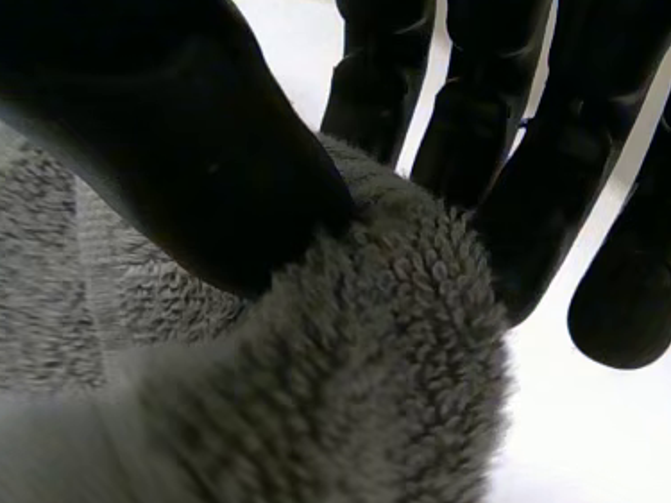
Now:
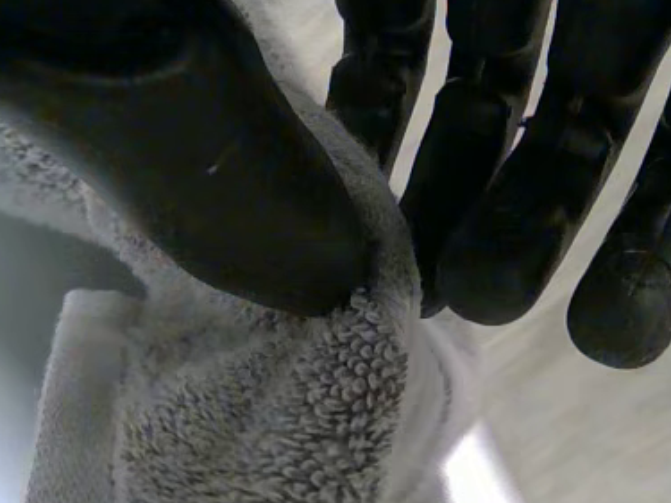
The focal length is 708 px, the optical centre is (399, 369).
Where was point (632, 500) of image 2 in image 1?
out of view
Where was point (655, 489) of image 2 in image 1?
out of view
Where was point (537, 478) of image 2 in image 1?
out of view
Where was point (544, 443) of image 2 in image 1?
out of view
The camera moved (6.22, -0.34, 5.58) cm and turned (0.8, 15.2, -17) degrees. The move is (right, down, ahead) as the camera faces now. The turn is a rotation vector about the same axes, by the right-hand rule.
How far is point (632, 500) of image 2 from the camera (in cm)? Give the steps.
Match in image 1: out of view, so can't triangulate
Estimated depth ≈ 54.1 cm
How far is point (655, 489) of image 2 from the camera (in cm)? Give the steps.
Match in image 1: out of view, so can't triangulate
Estimated depth ≈ 53.2 cm
